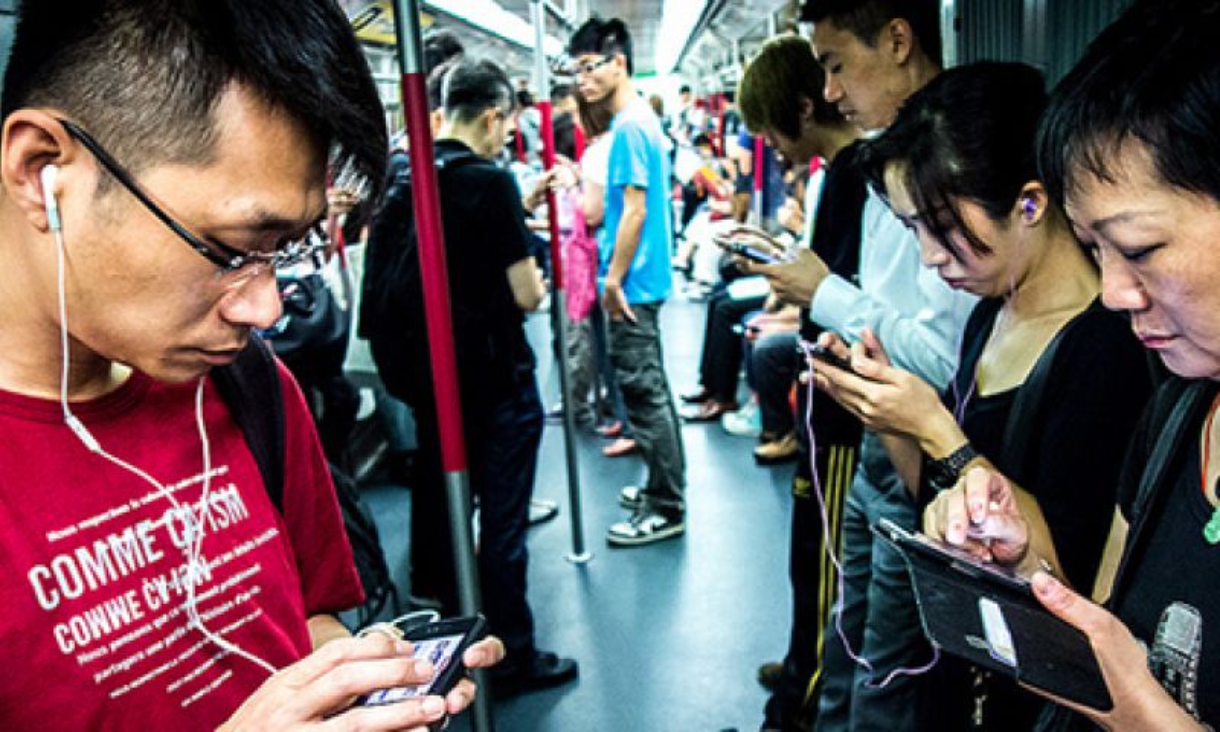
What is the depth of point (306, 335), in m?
2.891
